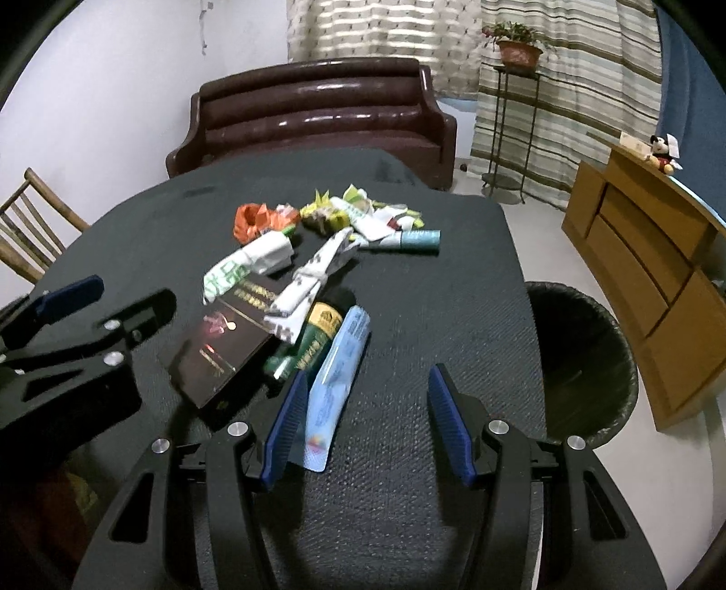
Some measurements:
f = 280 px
Which of these two is further from the camera: the spot at pixel 532,230, the spot at pixel 155,361?
(A) the spot at pixel 532,230 (B) the spot at pixel 155,361
=> (A) the spot at pixel 532,230
What's the straight distance from the spot at pixel 227,208 over to the spot at pixel 508,300?
(A) 0.318 meters (B) 0.590 meters
=> (A) 0.318 meters
How far back from the lens is the spot at pixel 508,300?
(A) 0.258 meters (B) 0.175 meters
=> (B) 0.175 meters
the depth at the spot at pixel 536,284?
(A) 1.517 meters (B) 0.717 meters (C) 0.339 meters (D) 3.210 meters
=> (C) 0.339 meters
Find the distance between the spot at pixel 201,395 and the spot at pixel 194,422.
(A) 0.055 meters (B) 0.116 meters (C) 0.012 meters (D) 0.026 meters
=> (D) 0.026 meters
Along the viewing direction, how far away is the spot at pixel 194,422?
(A) 0.368 meters (B) 0.117 meters (C) 0.066 meters (D) 0.208 meters
=> (B) 0.117 meters
